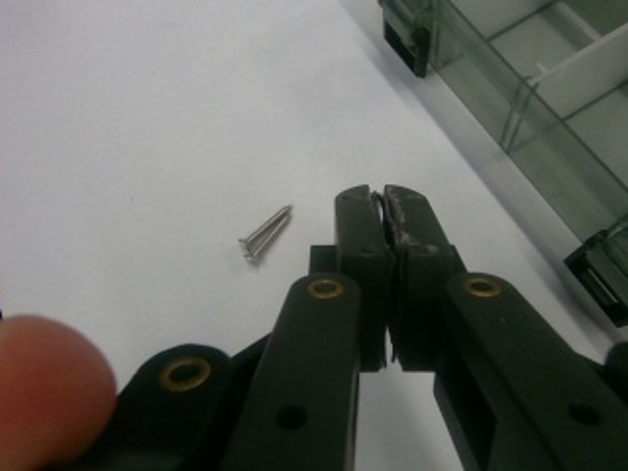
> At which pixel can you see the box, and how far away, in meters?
(617, 126), 0.152 meters
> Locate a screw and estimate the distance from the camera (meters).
(265, 236), 0.169 meters
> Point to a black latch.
(617, 281)
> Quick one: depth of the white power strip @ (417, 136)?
I don't see a white power strip.
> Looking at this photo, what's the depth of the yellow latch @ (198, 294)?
I can't see the yellow latch here.
